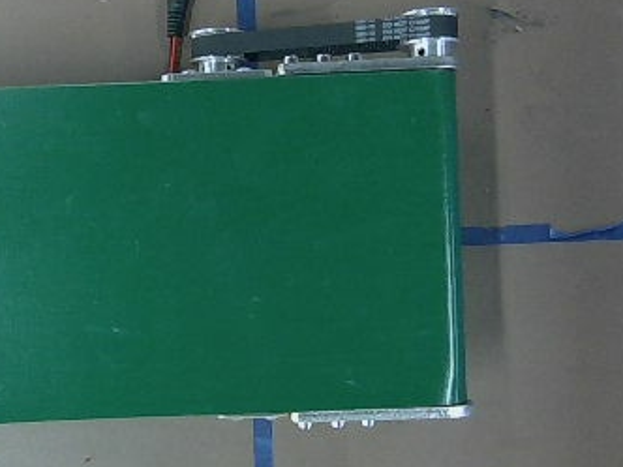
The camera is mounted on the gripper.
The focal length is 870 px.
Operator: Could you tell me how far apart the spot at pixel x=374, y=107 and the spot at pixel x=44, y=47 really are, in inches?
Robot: approx 7.0 in
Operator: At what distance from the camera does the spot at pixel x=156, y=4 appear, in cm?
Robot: Roughly 44.2 cm.
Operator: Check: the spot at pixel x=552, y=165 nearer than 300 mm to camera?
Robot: no
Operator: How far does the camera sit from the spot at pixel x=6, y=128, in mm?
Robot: I'd estimate 371 mm.
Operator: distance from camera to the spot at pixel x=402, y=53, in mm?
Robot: Close to 402 mm.
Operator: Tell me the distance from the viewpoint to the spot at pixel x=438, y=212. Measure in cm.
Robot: About 39.1 cm from the camera.
